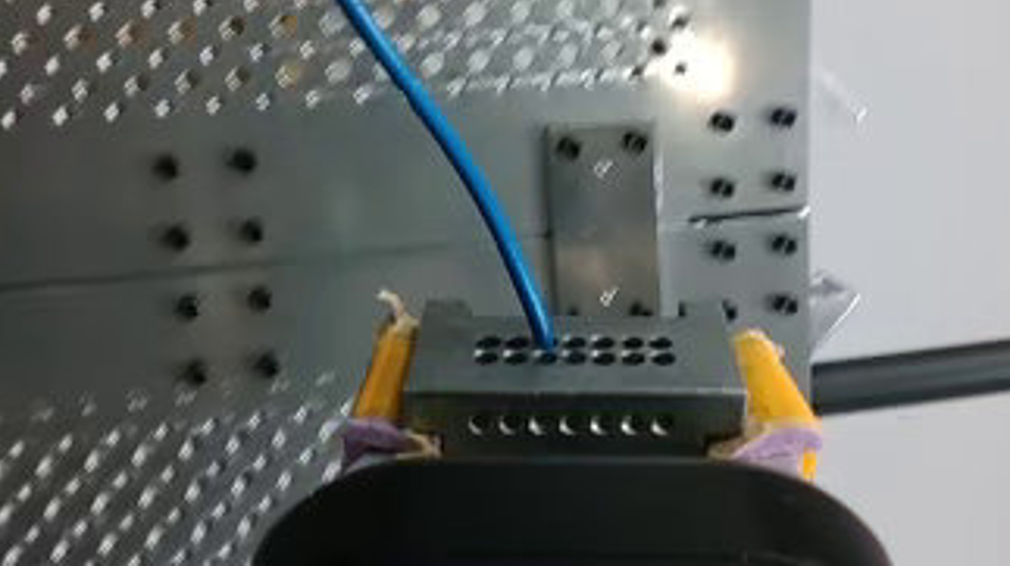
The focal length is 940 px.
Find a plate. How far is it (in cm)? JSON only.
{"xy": [605, 217], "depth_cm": 43.2}
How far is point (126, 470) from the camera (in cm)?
42.1
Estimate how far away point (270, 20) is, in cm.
39.6
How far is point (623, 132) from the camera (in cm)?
42.7
